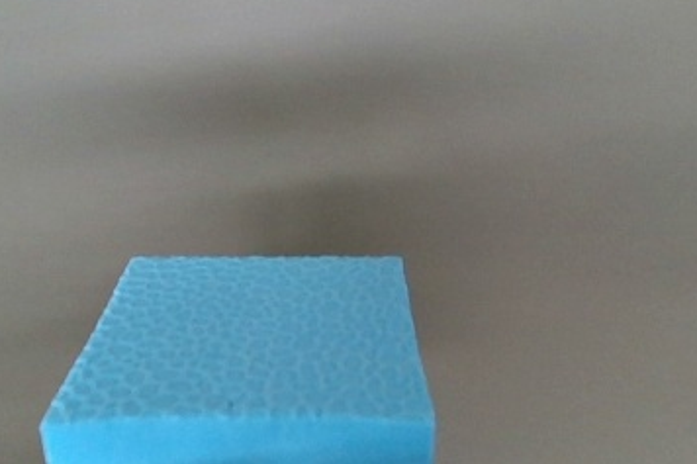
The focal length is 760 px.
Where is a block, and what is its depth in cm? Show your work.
Pixel: (237, 429)
Endpoints: (44, 450), (431, 450)
Size in pixels = 431 - 44 = 387 px
True size ~ 5.9 cm
Distance from the camera = focal length * true size / size in pixels = 760 * 5.9 / 387 = 11.6 cm
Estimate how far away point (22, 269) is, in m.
0.292
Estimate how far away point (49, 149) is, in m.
0.280
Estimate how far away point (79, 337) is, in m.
0.300
